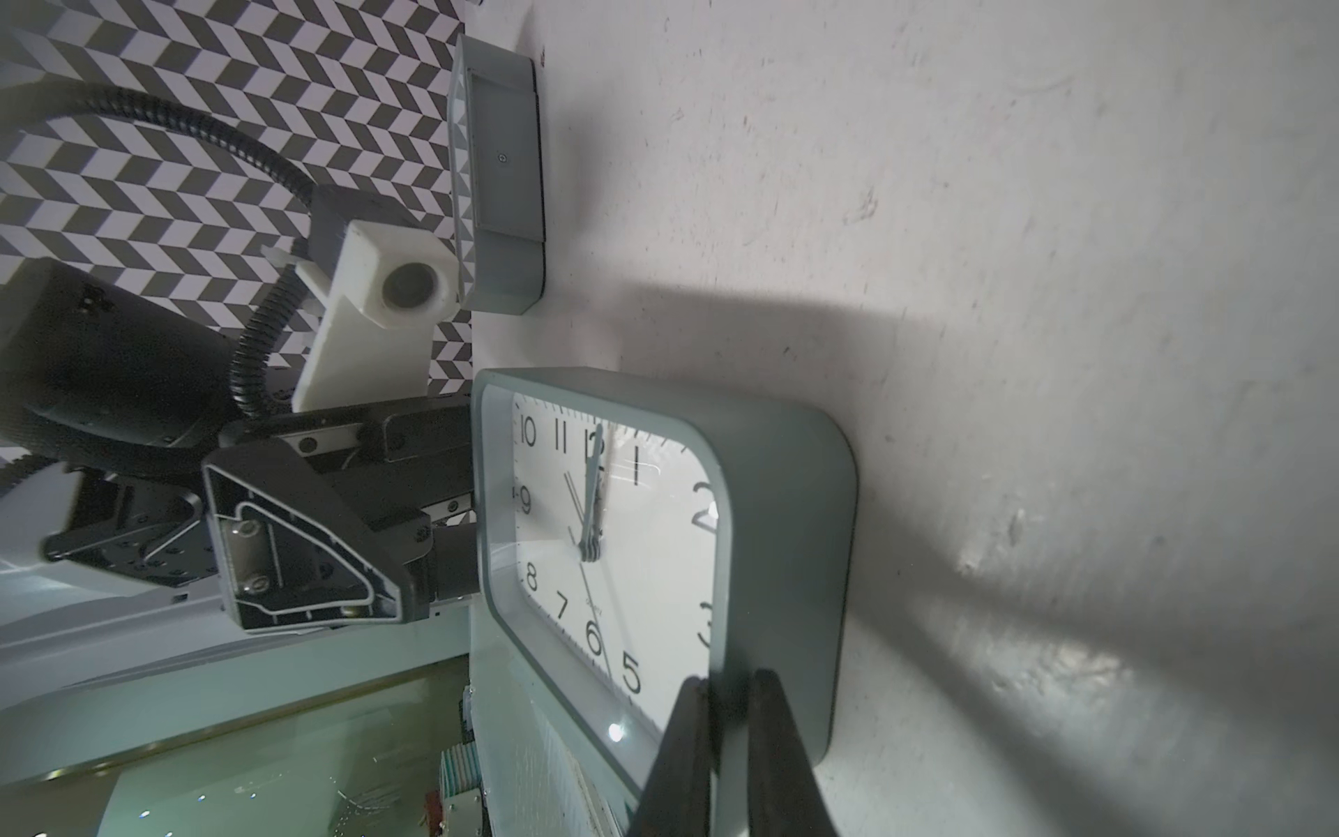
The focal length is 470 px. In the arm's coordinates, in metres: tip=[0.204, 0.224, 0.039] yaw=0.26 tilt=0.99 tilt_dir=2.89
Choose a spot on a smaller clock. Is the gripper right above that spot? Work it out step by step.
Smaller clock: pixel (501, 183)
Spot straight below the gripper: (818, 637)
Gap right in the image: about -0.226 m
Gap up in the image: about 0.180 m
Image right, in the arm's axes = (cos(yaw), sin(yaw)) = (cos(0.26), sin(0.26)) = (0.966, 0.257)
Image up, in the arm's axes = (-sin(yaw), cos(yaw)) = (-0.257, 0.966)
Move = gap right * image right + gap up * image up = -0.226 * (0.966, 0.257) + 0.180 * (-0.257, 0.966) = (-0.265, 0.116) m
Target = tip + move = (0.204, 0.224) + (-0.265, 0.116) = (-0.061, 0.340) m
Distance to move = sqrt((-0.265)^2 + 0.116^2) = 0.289 m
Lined up (within 0.02 m)? 0.289 >= 0.02, so no
